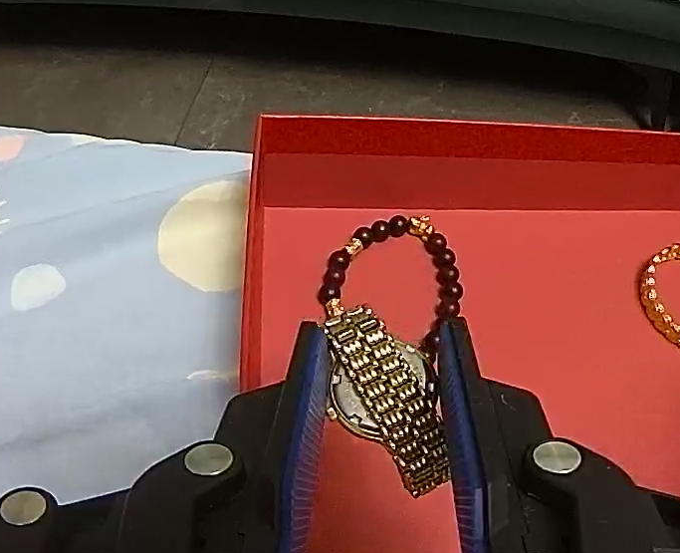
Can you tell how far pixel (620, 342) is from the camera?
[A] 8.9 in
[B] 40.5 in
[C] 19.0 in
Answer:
[A]
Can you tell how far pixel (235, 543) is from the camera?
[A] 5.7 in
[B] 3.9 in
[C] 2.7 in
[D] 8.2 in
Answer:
[C]
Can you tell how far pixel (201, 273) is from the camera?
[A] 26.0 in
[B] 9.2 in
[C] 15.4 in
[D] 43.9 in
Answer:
[B]
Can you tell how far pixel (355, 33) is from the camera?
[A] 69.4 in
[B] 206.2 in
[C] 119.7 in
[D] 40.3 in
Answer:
[D]
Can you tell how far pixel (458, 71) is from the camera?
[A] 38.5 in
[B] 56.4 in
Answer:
[A]
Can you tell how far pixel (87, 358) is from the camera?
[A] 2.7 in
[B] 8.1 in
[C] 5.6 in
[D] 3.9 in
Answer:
[B]
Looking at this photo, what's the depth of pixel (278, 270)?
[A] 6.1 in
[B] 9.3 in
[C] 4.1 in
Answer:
[B]
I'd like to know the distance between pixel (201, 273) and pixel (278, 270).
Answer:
1.2 in
